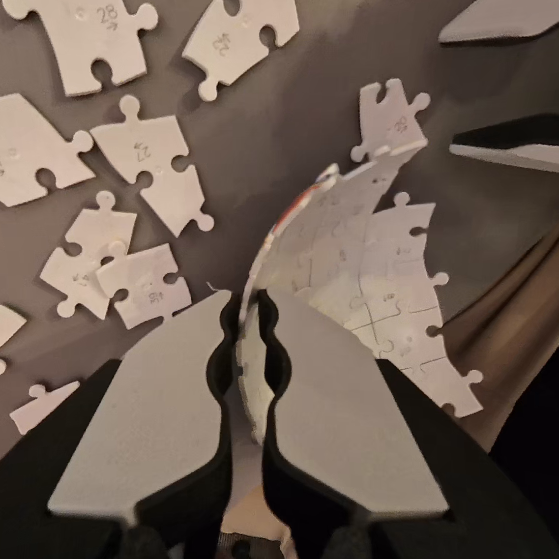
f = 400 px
the surface at (x=409, y=75) to the surface at (x=535, y=456) dist: 25 cm
the surface at (x=58, y=250) compared to the surface at (x=201, y=412), nearer: The surface at (x=201, y=412)
estimated 3D distance, the surface at (x=142, y=55) to the surface at (x=201, y=412): 10 cm
